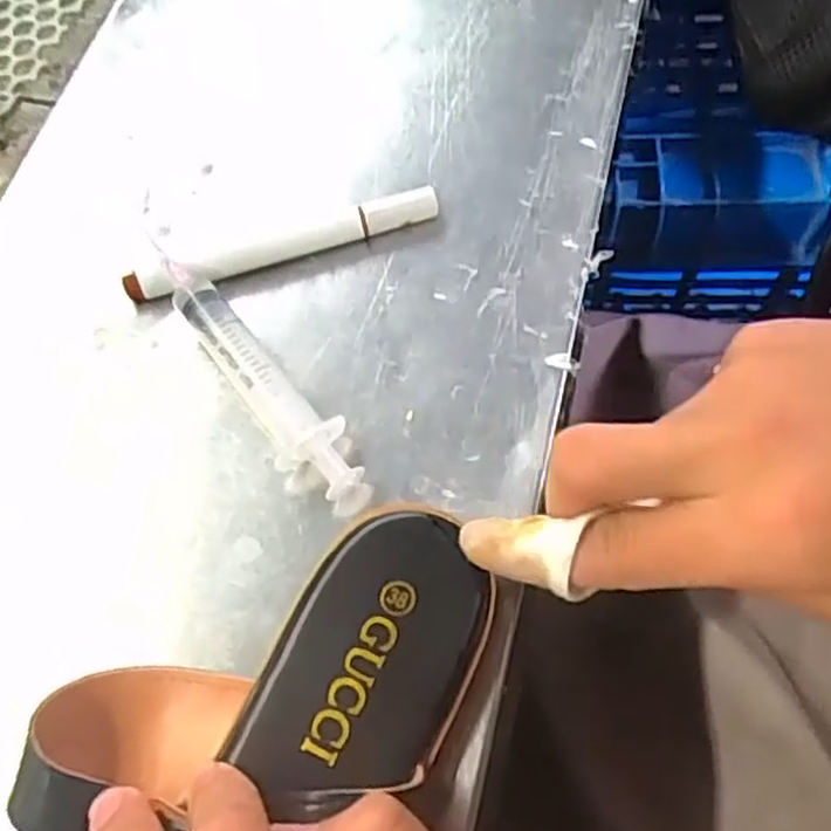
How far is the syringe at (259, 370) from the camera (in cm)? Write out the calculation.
Opposite edges: (159, 258), (362, 470)
True size parallel to the image plane ≈ 10.6 cm
Apparent size = √((362 − 159)² + (470 − 258)²) = 294 px
Focal length ≈ 830 px
Depth = focal length × true size ÷ apparent size = 830 × 10.6 ÷ 294 = 29.9 cm
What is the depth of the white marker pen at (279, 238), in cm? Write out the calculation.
Opposite edges: (123, 286), (435, 194)
True size parallel to the image plane ≈ 12.8 cm
Apparent size = √((435 − 123)² + (286 − 194)²) = 325 px
Depth = focal length × true size ÷ apparent size = 830 × 12.8 ÷ 325 = 32.7 cm
